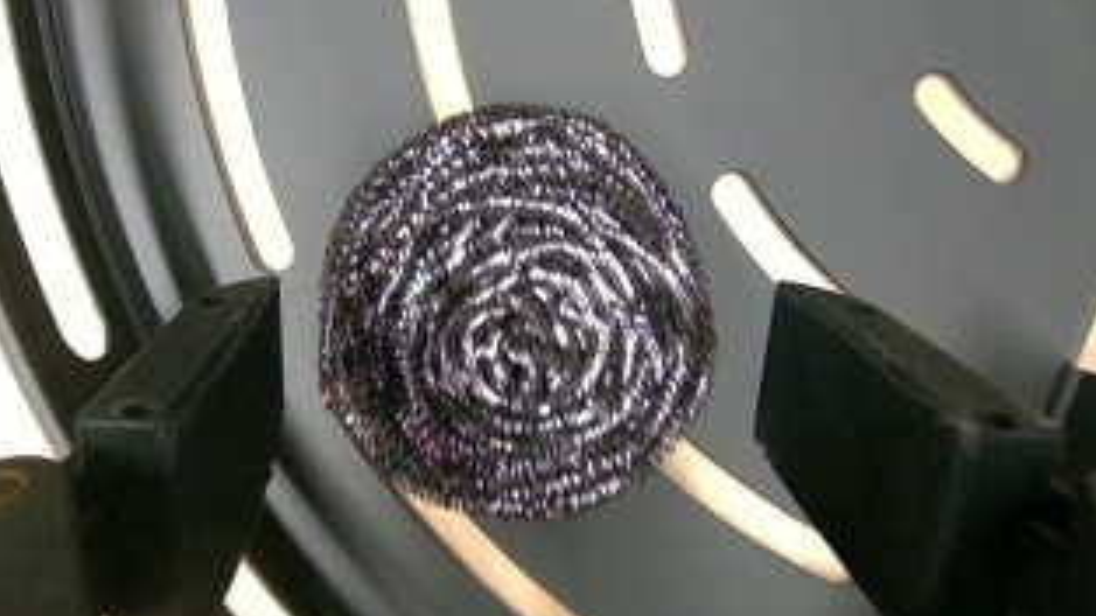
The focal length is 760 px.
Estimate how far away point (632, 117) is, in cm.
14.2
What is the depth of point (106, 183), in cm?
14.1
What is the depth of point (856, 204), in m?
0.14
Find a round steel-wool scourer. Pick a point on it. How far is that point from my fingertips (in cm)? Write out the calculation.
Where the fingertips would meet: at (507, 313), depth ≈ 11.2 cm
Round steel-wool scourer: at (516, 334), depth ≈ 10.7 cm
Forward = object depth − fingertip depth = 10.7 − 11.2 = -0.5 cm
Right of the fingertips ≈ 0.1 cm
Down from the fingertips ≈ 0.3 cm
Distance = √(forward² + right² + down²) = √((-0.5)² + 0.1² + 0.3²) = 0.6 cm
